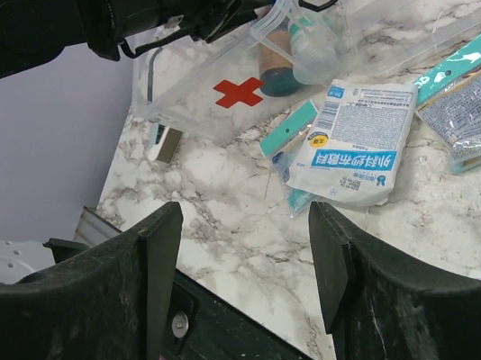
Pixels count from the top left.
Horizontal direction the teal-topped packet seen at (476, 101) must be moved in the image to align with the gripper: left.
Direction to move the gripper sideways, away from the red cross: right.
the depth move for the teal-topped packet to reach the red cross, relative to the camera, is farther
